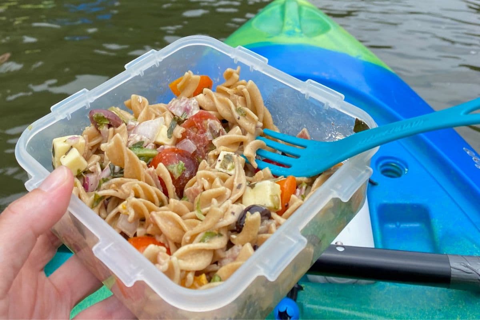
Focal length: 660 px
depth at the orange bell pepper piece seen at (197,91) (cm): 40.7
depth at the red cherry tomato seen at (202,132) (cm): 37.4
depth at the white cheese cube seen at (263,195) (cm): 33.2
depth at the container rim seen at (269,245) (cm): 29.8
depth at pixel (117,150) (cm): 34.0
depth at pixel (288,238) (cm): 30.3
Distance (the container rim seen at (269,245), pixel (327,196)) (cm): 4.5
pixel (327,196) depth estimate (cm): 32.4
